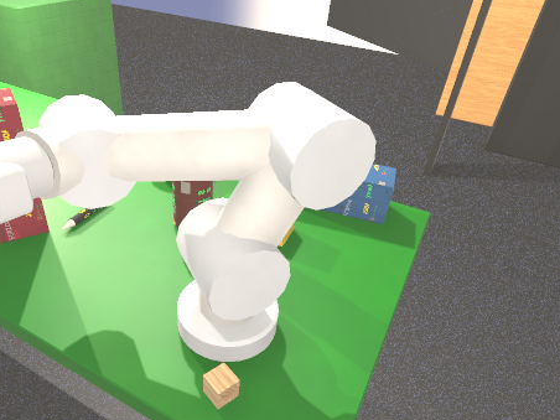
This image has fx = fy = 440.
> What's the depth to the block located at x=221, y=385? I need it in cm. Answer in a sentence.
The depth is 44.4 cm.
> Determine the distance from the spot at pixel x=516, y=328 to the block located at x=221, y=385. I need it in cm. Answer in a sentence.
I get 149.3 cm.
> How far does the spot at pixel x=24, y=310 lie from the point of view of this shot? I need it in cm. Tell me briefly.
Maybe 52.6 cm.
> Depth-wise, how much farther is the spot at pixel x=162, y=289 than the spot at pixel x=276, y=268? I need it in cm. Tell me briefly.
Close to 12.7 cm.
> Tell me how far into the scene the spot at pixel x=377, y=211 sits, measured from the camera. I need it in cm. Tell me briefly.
76.8 cm.
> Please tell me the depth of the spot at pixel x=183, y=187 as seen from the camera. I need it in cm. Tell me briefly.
About 64.5 cm.
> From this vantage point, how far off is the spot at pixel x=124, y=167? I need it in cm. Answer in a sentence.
It's 45.3 cm away.
